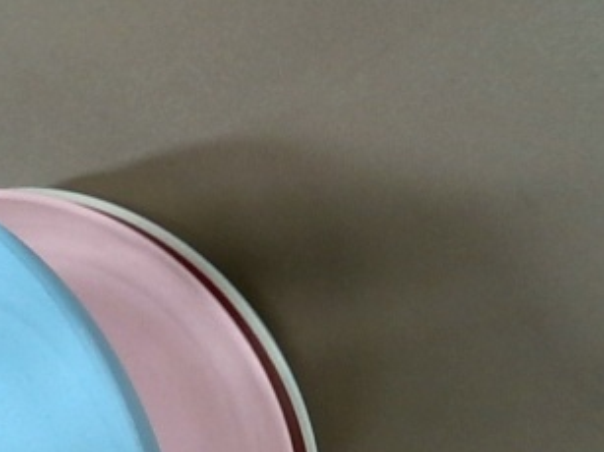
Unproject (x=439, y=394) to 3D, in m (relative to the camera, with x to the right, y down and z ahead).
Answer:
(0.043, 0.053, 0.238)

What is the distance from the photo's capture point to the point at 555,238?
0.729 ft

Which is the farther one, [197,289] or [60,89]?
[60,89]

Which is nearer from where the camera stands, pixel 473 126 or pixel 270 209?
pixel 473 126

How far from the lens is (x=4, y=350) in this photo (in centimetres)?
18.6

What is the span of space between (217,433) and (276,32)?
126mm

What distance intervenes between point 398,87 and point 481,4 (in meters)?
0.030

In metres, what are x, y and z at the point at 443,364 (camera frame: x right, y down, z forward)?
(0.043, 0.043, 0.236)

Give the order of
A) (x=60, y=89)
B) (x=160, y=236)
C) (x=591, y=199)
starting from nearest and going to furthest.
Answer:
(x=591, y=199)
(x=160, y=236)
(x=60, y=89)

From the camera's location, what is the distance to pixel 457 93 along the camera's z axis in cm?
22.5

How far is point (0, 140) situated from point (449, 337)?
0.563 feet

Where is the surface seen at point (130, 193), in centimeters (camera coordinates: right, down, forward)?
(-5.9, -1.1, 26.0)

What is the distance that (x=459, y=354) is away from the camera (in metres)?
0.235

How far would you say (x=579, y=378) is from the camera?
0.738ft

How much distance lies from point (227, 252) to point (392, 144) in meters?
0.063

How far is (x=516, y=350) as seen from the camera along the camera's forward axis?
229 mm

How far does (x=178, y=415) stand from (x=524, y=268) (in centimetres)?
11.6

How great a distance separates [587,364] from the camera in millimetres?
224

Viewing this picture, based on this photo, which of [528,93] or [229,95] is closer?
[528,93]

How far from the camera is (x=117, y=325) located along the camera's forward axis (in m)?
0.242

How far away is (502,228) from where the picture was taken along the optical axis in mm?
226

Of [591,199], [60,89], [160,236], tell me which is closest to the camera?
[591,199]

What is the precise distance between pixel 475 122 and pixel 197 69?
88 millimetres
